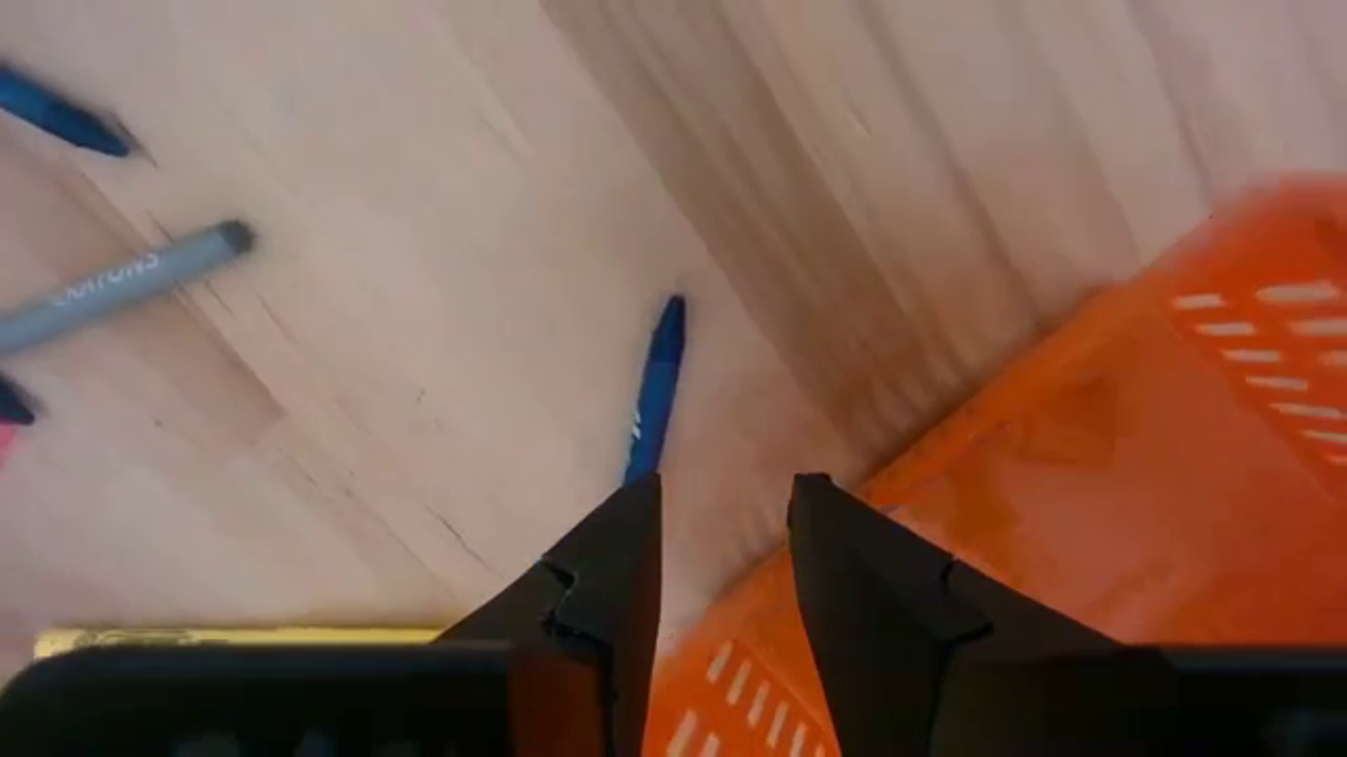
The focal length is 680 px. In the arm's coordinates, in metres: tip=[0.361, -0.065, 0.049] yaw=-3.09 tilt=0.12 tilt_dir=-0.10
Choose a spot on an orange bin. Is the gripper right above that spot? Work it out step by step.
Orange bin: at (1129, 482)
Where the gripper would land: (742, 389)
Gap right in the picture ≈ 0.090 m
Gap up in the picture ≈ -0.020 m
Picture right, in the arm's axes = (cos(yaw), sin(yaw)) = (cos(-3.09), sin(-3.09)) = (-0.999, -0.052)
Picture up, in the arm's axes = (-sin(yaw), cos(yaw)) = (0.052, -0.999)
Move = gap right · picture right + gap up · picture up = 0.090 · (-0.999, -0.052) + (-0.020) · (0.052, -0.999) = (-0.091, 0.015) m
Target = tip + move = (0.361, -0.065) + (-0.091, 0.015) = (0.270, -0.050) m
Distance to move = √((-0.091)² + 0.015²) = 0.092 m
Lined up (within 0.02 m)? 0.092 ≥ 0.02, so no
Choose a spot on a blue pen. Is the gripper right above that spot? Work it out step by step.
Blue pen: at (666, 339)
Where the gripper would land: (742, 389)
Gap right in the picture ≈ -0.017 m
Gap up in the picture ≈ 0.013 m
Picture right, in the arm's axes = (cos(yaw), sin(yaw)) = (cos(-3.09), sin(-3.09)) = (-0.999, -0.052)
Picture up, in the arm's axes = (-sin(yaw), cos(yaw)) = (0.052, -0.999)
Move = gap right · picture right + gap up · picture up = -0.017 · (-0.999, -0.052) + 0.013 · (0.052, -0.999) = (0.018, -0.012) m
Target = tip + move = (0.361, -0.065) + (0.018, -0.012) = (0.379, -0.077) m
Distance to move = √(0.018² + (-0.012)²) = 0.022 m
Lined up (within 0.02 m)? 0.022 ≥ 0.02, so no
